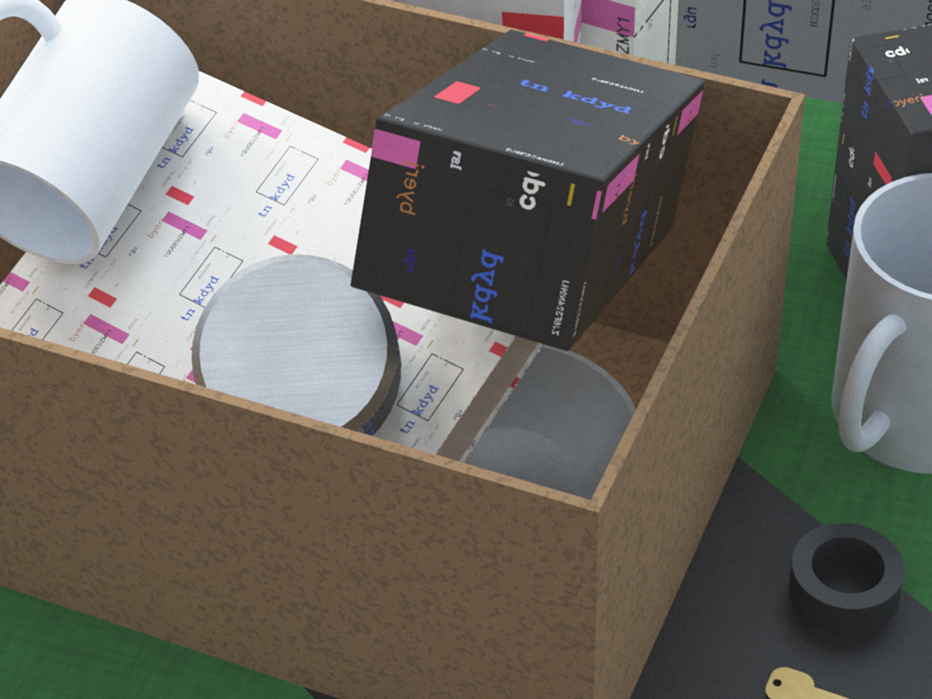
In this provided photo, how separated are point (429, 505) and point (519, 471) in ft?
0.663

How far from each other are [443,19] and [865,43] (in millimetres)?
205

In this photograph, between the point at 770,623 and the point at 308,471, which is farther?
the point at 770,623

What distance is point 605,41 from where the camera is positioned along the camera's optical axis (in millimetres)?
1108

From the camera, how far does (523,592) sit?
2.695 feet

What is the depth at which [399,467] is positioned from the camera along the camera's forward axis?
2.626 ft

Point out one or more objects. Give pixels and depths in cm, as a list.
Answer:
- mug (888, 329): 94.2 cm
- can (300, 342): 88.0 cm

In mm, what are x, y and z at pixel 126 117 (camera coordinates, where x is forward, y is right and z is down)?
(938, -148, -101)

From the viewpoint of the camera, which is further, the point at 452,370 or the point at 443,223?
the point at 452,370

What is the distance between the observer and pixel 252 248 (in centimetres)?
96.2

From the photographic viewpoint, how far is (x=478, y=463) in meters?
1.011

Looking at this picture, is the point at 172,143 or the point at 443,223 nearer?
the point at 443,223

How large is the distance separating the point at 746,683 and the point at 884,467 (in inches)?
5.70

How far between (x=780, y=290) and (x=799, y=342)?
68 millimetres

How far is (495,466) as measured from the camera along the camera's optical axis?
1009 millimetres

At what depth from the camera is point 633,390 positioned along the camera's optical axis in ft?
3.438

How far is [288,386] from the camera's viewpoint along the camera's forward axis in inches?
34.46

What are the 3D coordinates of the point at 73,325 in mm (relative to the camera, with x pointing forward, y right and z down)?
(962, -176, -11)
